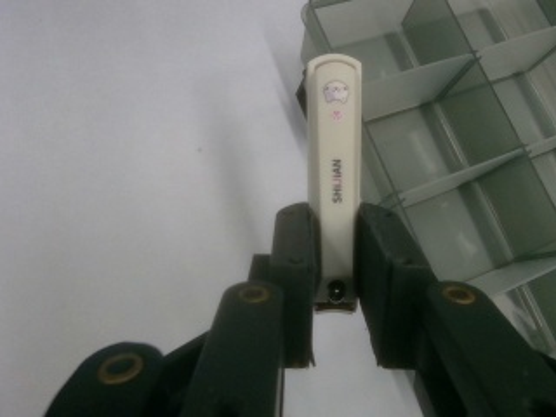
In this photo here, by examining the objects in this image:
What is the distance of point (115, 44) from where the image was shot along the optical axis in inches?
7.75

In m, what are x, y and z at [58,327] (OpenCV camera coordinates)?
(-0.093, 0.051, 0.165)

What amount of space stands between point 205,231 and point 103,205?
48mm

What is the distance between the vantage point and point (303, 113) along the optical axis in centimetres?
19.6

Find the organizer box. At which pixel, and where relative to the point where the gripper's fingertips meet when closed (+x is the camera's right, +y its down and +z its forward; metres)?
(529,165), offset (0.092, -0.025, 0.043)

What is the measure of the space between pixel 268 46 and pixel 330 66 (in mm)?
134

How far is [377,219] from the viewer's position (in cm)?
8.7

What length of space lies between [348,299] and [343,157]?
0.112 feet

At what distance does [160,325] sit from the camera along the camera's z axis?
16.8cm

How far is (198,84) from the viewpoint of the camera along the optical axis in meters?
0.195

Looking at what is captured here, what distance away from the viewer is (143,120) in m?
0.189

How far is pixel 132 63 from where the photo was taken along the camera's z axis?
0.195 meters

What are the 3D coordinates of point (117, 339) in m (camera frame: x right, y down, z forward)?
(-0.069, 0.056, 0.166)

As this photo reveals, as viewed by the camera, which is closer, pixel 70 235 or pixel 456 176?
pixel 456 176

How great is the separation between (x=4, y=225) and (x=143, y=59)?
0.332 ft

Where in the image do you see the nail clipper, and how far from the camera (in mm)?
(334,165), 85 mm

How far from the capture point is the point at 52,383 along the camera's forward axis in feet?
0.526

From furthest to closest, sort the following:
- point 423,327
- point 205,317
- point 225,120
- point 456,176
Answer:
point 225,120 → point 205,317 → point 456,176 → point 423,327

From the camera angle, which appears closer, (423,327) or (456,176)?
(423,327)
